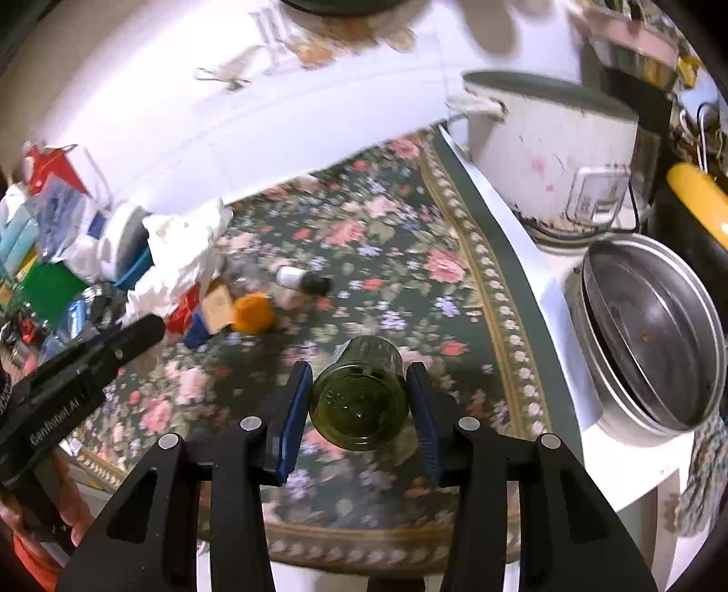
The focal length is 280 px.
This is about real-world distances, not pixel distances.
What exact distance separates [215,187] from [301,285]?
1.121 feet

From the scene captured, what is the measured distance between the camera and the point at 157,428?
0.847 feet

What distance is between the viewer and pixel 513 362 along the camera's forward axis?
0.732 ft

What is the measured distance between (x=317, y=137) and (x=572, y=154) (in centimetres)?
38.7

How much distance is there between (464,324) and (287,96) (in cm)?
42.7

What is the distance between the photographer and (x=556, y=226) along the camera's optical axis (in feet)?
0.82

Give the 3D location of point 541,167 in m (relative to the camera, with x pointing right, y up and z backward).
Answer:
(0.185, 0.134, -0.213)

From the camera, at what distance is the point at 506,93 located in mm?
186

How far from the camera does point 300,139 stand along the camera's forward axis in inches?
16.29

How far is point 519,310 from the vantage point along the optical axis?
0.25 m

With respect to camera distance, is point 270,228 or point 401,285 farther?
point 270,228

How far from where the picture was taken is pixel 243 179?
0.47 meters

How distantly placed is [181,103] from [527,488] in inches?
23.77

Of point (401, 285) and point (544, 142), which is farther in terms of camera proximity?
point (401, 285)

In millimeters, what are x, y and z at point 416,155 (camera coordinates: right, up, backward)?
(95, 240, -410)

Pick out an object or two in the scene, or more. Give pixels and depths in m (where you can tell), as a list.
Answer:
- green glass bottle (360, 396)
- orange ball (254, 313): 0.288 m
- metal pot (654, 337)
- paper bag (182, 255)

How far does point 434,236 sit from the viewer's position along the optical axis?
0.35 metres

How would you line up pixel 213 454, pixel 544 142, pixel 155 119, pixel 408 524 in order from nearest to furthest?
pixel 213 454 → pixel 408 524 → pixel 544 142 → pixel 155 119
